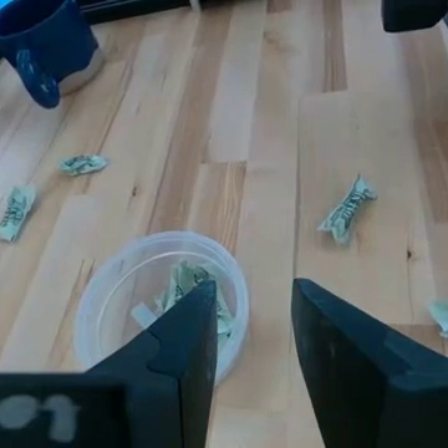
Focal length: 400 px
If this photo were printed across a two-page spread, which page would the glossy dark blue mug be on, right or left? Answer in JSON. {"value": "left"}
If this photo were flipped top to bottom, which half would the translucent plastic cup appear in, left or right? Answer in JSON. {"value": "left"}
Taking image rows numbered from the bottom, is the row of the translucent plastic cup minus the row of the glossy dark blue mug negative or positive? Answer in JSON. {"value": "negative"}
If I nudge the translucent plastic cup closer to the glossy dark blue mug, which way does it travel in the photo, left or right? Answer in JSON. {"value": "left"}
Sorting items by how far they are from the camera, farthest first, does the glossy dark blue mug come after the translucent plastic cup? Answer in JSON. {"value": "no"}
